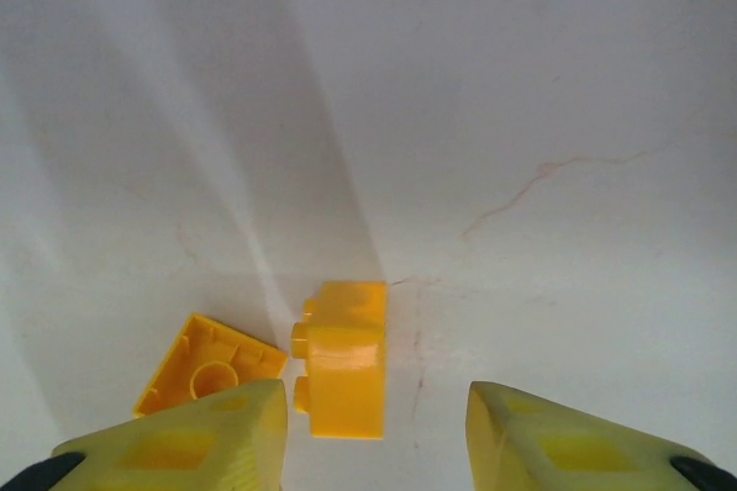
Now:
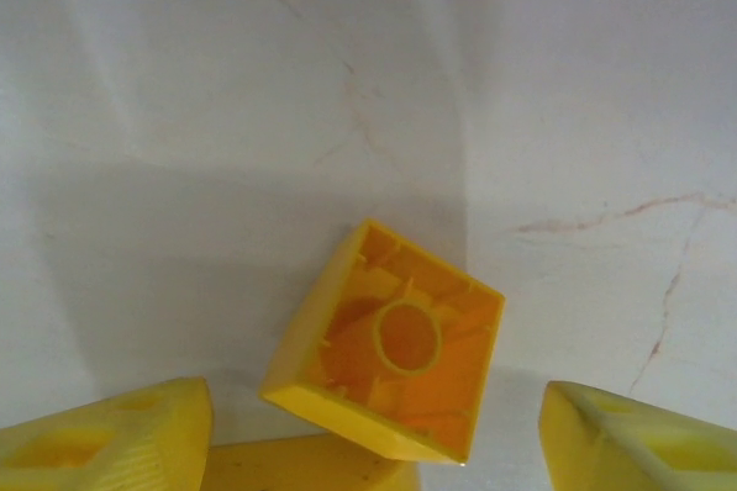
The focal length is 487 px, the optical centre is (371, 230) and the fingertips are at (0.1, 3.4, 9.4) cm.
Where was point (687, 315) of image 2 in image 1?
[434, 358]
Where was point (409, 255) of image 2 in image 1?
[219, 333]
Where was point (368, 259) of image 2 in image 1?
[190, 338]
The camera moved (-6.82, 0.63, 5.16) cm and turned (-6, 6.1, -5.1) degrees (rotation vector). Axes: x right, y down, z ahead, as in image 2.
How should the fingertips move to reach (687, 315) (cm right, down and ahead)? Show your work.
Same point in image 1: (434, 358)
Lens distortion: small
Corrected for the turn = (434, 358) rotated by (6, -6.1, 5.1) degrees = (372, 307)
Disparity in x = 372 - 687 = -315 px
Pixels from centre = 372 - 371 = 1 px
Depth = (focal length * move right - pixels from centre * move ahead) / disparity = (487 * (-6.82) - 1 * 5.16) / (-315) = (-3321.34 - 5.16) / (-315) = -3326.5 / (-315) = 10.6 cm
Right of the camera = (x - centre x) * depth / focal length = (687 - 371) * 10.6 / 487 = 6.9 cm
Down from the camera = (y - centre y) * depth / focal length = (315 - 230) * 10.6 / 487 = 1.9 cm
From the fingertips = (right, down, depth) - fingertips = (6.9, 1.9, 10.6) - (0.1, 3.4, 9.4) = (6.8, -1.5, 1.2) cm
Between the fingers? no
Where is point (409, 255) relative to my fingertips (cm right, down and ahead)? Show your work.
Same point in image 1: (219, 333)
Lens distortion: small
Corrected for the turn = (219, 333) rotated by (6, -6.1, 5.1) degrees = (156, 267)
Disparity in x = 156 - 409 = -253 px
Pixels from centre = 156 - 371 = -215 px
Depth = (focal length * move right - pixels from centre * move ahead) / disparity = (487 * (-6.82) - (-215) * 5.16) / (-253) = (-3321.34 - (-1109.4)) / (-253) = -2211.94 / (-253) = 8.7 cm
Right of the camera = (x - centre x) * depth / focal length = (409 - 371) * 8.7 / 487 = 0.7 cm
Down from the camera = (y - centre y) * depth / focal length = (255 - 230) * 8.7 / 487 = 0.4 cm
From the fingertips = (right, down, depth) - fingertips = (0.7, 0.4, 8.7) - (0.1, 3.4, 9.4) = (0.6, -3.0, -0.7) cm
Between the fingers? no
